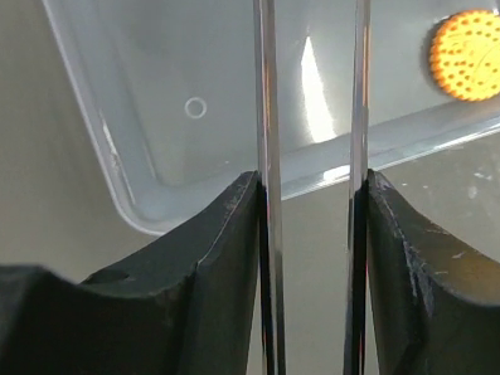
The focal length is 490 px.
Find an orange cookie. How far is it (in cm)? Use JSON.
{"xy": [474, 48], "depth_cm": 25.9}
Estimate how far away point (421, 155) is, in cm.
26.7
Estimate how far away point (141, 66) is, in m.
0.256
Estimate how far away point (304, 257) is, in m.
0.274
